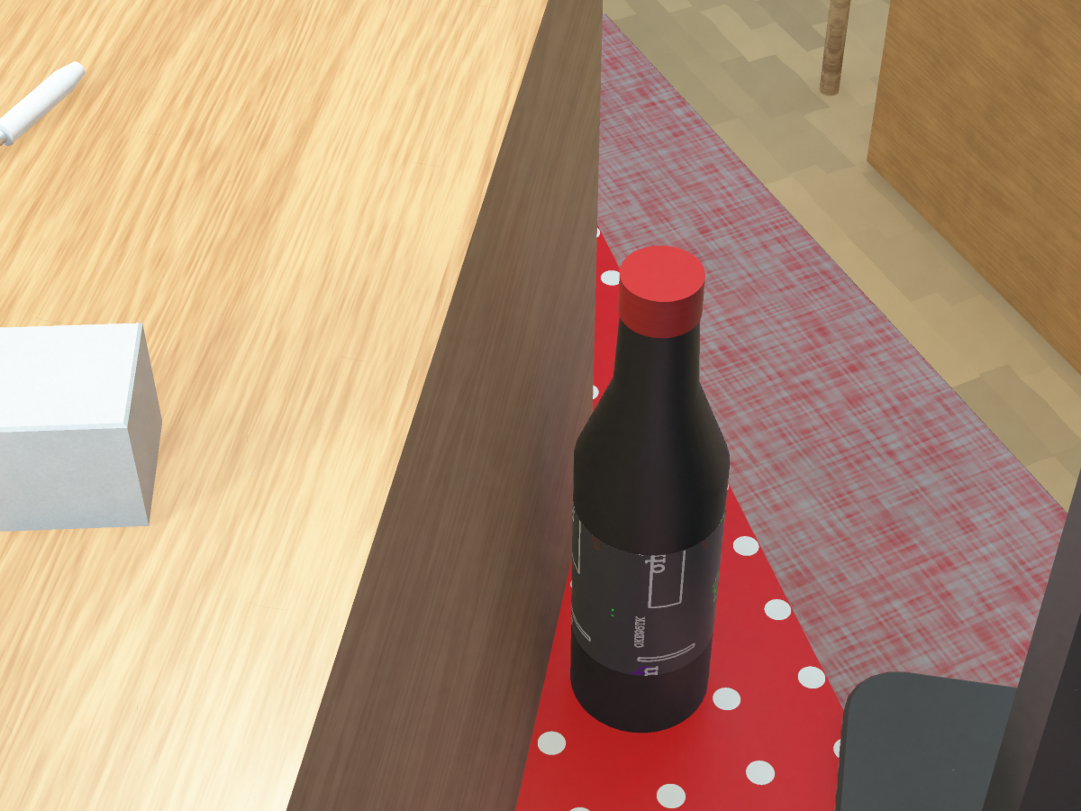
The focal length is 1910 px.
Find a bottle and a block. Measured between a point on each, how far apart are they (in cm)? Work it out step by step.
Bottle: pixel (649, 509), depth ≈ 71.0 cm
Block: pixel (77, 427), depth ≈ 41.4 cm
Offset across the image ≈ 14.5 cm
Depth offset = 71.0 - 41.4 = 29.6 cm
Total distance = √(offset across the image² + depth offset²) = √(14.5² + 29.6²) = 33.0 cm
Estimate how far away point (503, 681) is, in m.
0.692
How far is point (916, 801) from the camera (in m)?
0.772
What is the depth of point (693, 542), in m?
0.728
